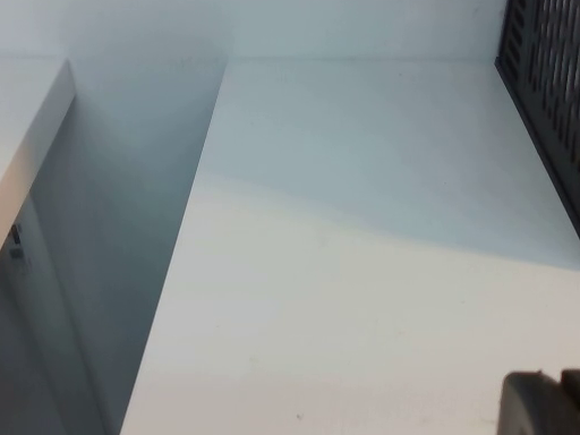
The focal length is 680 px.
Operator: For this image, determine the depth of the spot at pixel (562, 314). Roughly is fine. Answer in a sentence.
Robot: The spot at pixel (562, 314) sits about 350 mm away.
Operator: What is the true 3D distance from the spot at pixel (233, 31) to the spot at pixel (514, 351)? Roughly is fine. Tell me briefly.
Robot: Estimated: 356 mm.
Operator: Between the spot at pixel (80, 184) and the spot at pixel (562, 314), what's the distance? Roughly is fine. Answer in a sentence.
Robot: My estimate is 458 mm.
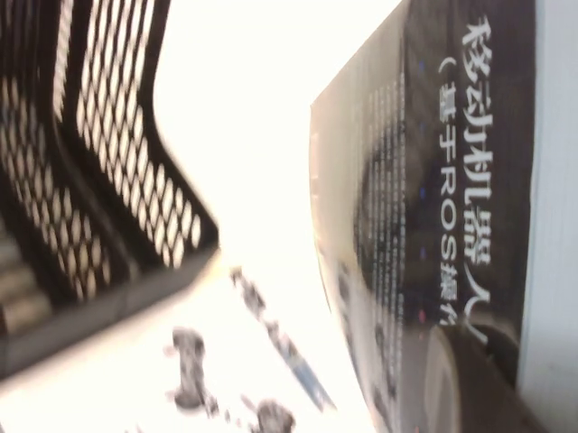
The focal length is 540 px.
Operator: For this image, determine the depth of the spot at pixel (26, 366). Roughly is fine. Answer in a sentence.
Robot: The spot at pixel (26, 366) sits about 380 mm away.
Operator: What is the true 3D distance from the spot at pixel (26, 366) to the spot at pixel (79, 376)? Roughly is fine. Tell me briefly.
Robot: Estimated: 37 mm.
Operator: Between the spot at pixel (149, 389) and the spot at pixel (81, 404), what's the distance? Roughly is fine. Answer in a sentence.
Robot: My estimate is 51 mm.
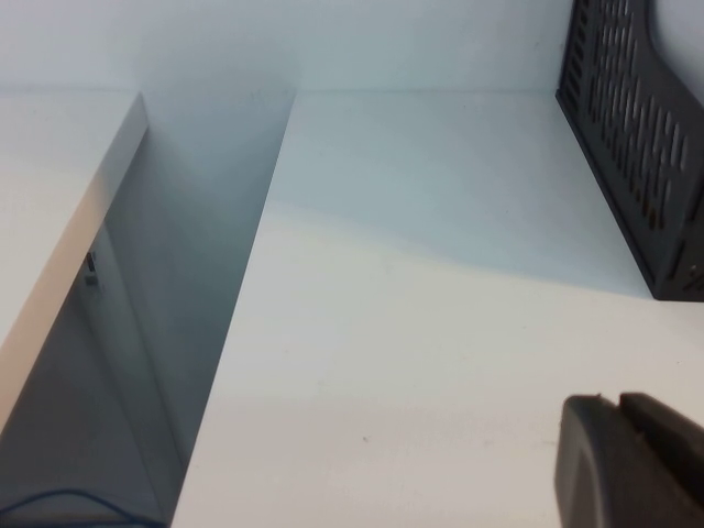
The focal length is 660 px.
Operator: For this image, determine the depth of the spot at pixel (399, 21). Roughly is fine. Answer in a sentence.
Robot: The spot at pixel (399, 21) sits about 540 mm away.
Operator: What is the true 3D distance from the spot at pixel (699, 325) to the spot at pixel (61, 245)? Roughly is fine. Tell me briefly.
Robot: Estimated: 374 mm.
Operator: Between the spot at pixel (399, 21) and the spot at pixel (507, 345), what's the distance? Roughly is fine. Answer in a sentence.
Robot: My estimate is 313 mm.
